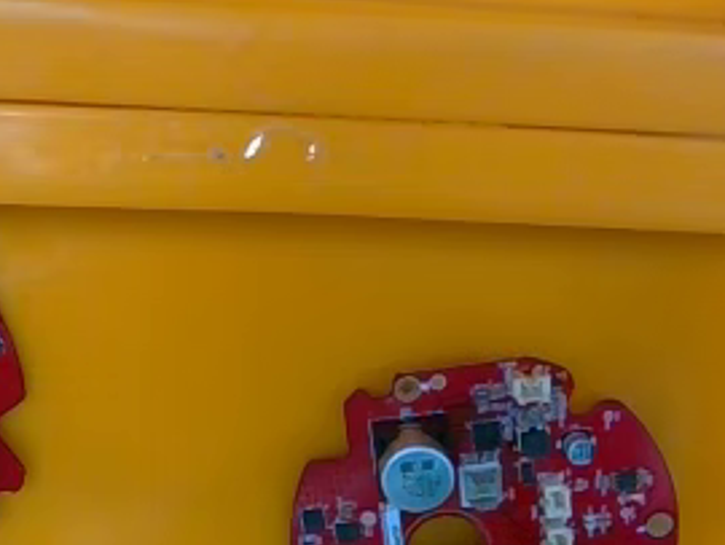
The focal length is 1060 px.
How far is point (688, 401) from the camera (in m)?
0.252
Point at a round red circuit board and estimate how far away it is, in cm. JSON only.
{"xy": [565, 530], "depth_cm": 24.4}
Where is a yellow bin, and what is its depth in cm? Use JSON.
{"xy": [237, 12], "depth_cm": 15.6}
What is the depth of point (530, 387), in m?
0.234
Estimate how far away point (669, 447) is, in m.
0.255
